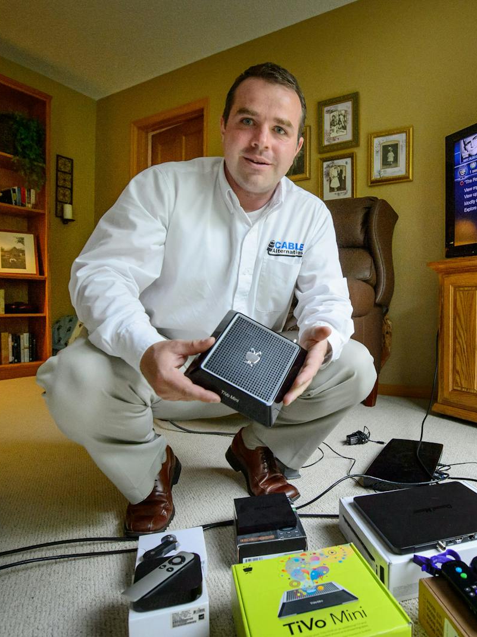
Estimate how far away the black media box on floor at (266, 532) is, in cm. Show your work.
Endpoints: (235, 531), (305, 531)
Actual span ~ 12.2 cm
Apparent span = 305 - 235 = 70 px
Focal length ~ 410 px
Depth = focal length * actual span / apparent span = 410 * 12.2 / 70 = 71.5 cm
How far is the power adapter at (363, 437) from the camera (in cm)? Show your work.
Endpoints: (343, 442), (384, 441)
Actual span ~ 14.5 cm
Apparent span = sqrt((384 - 343)**2 + (442 - 441)**2) = 41 px
Depth = focal length * actual span / apparent span = 410 * 14.5 / 41 = 145.0 cm
